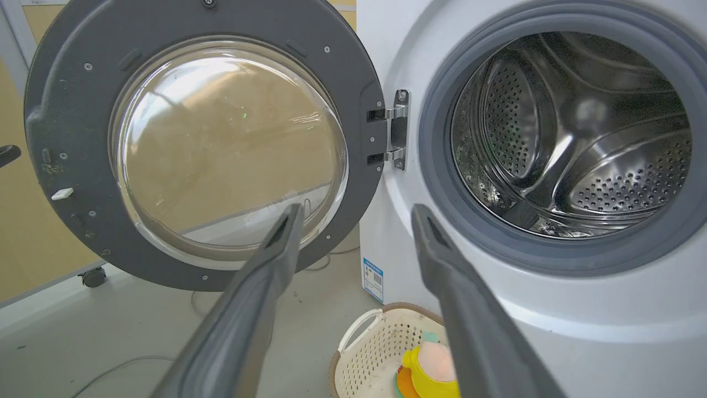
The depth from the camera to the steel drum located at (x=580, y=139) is 59 cm.
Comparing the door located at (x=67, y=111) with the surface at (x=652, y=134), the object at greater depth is the surface at (x=652, y=134).
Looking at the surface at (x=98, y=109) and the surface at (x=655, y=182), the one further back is the surface at (x=655, y=182).
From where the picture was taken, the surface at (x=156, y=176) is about 33 cm away.
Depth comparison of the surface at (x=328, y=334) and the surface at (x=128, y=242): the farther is the surface at (x=328, y=334).
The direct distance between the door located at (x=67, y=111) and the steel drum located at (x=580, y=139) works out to 87 cm.
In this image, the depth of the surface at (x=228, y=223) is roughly 38 cm.
